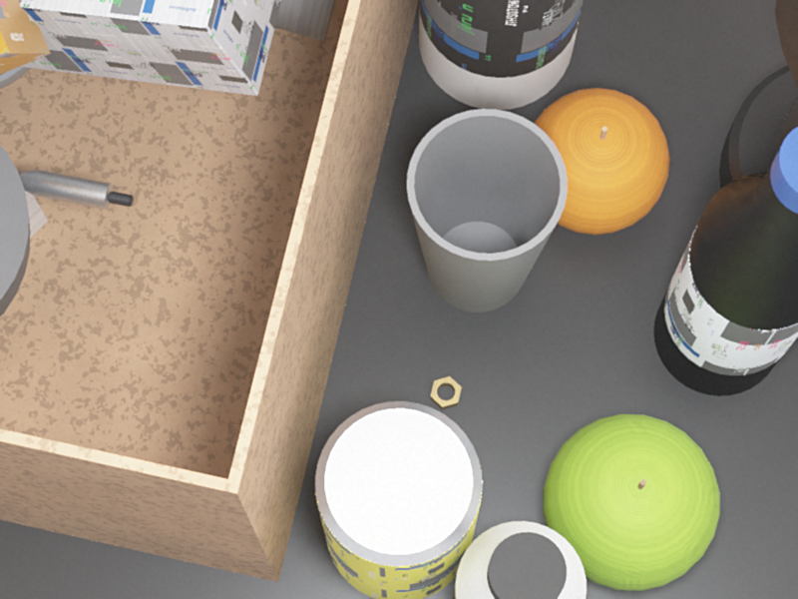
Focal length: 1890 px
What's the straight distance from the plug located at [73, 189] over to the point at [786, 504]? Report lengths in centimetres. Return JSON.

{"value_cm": 35.3}

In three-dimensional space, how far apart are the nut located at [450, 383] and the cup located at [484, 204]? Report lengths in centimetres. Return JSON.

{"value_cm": 8.5}

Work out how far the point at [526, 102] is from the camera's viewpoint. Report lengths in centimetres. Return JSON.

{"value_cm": 91.6}

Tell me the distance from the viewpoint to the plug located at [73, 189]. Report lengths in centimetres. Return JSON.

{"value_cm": 84.4}

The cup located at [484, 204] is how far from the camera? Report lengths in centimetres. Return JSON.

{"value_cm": 87.9}

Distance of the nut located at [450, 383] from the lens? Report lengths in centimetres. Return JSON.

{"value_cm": 87.3}

